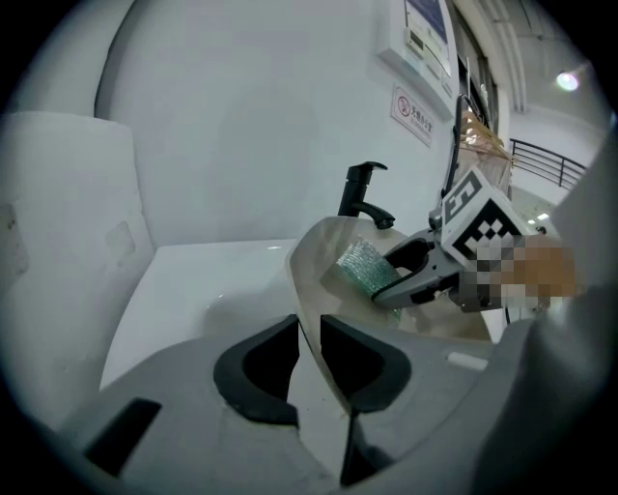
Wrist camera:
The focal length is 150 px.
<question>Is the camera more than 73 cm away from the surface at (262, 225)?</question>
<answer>Nope</answer>
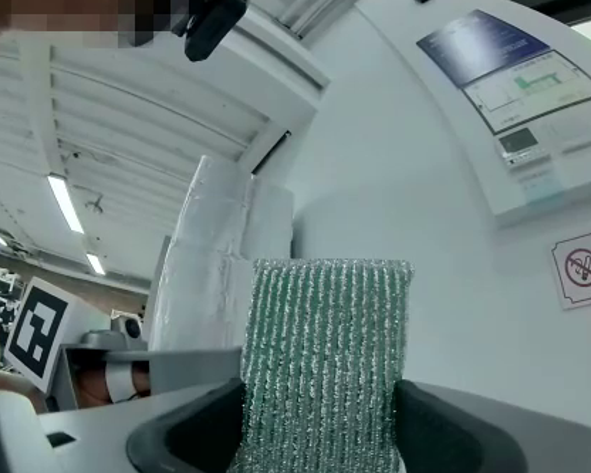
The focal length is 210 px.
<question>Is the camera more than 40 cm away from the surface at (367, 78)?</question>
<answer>Yep</answer>
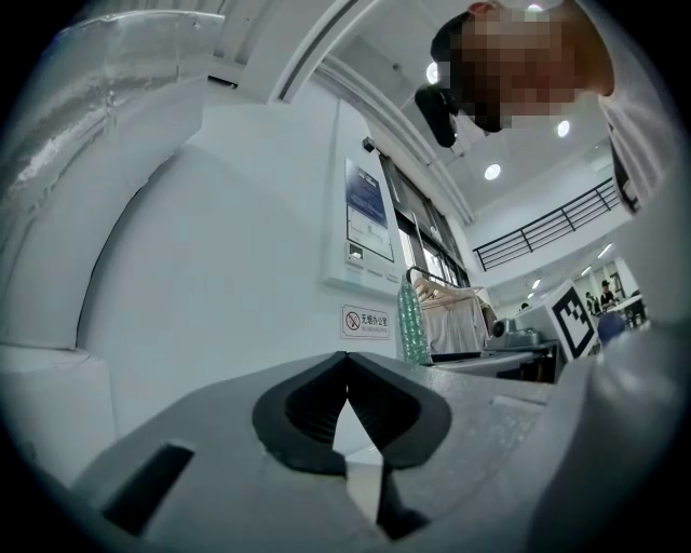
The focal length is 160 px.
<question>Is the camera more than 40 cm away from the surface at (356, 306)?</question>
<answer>Yep</answer>
